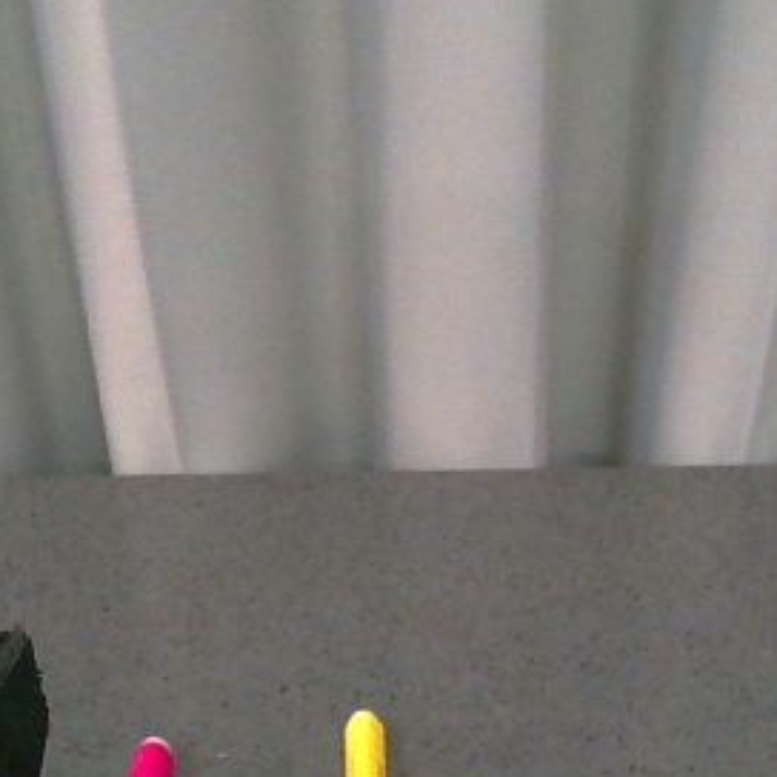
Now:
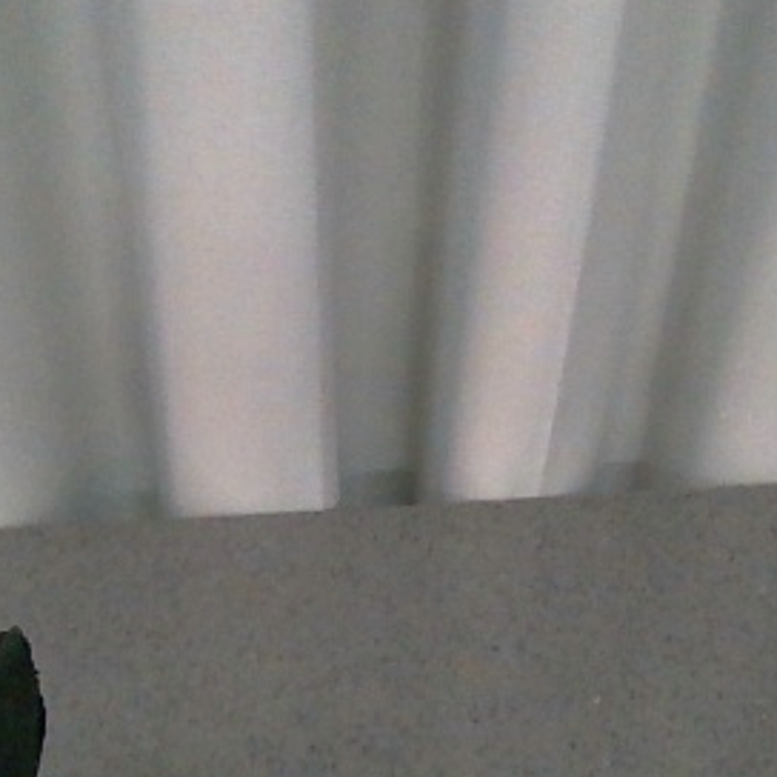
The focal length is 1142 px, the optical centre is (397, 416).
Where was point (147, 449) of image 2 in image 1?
[367, 412]
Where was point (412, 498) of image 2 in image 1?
[620, 459]
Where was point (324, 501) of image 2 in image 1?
[534, 459]
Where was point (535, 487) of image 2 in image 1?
[741, 451]
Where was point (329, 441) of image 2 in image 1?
[543, 400]
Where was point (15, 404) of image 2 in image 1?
[255, 356]
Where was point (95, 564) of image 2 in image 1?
[322, 505]
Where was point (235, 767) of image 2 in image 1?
[458, 672]
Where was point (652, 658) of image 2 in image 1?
out of view
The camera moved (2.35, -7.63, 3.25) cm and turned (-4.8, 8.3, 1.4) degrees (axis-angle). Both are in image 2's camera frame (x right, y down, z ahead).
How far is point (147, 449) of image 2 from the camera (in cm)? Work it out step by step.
Match in image 1: (367, 412)
Lens distortion: small
Without the rotation = (367, 412) rotated by (4.8, -8.3, -1.4) degrees = (198, 318)
Shift in y = 318 - 449 = -131 px
Pixels from centre = 318 - 416 = -98 px
Depth = (focal length * move down - pixels from centre * move ahead) / shift = (1142 * (-7.63) - (-98) * 3.25) / (-131) = (-8713.46 - (-318.5)) / (-131) = -8394.96 / (-131) = 64.1 cm
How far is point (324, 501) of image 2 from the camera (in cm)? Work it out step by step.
Match in image 1: (534, 459)
Lens distortion: small
Without the rotation = (534, 459) rotated by (4.8, -8.3, -1.4) degrees = (368, 362)
Shift in y = 362 - 501 = -139 px
Pixels from centre = 362 - 416 = -54 px
Depth = (focal length * move down - pixels from centre * move ahead) / shift = (1142 * (-7.63) - (-54) * 3.25) / (-139) = (-8713.46 - (-175.5)) / (-139) = -8537.96 / (-139) = 61.4 cm
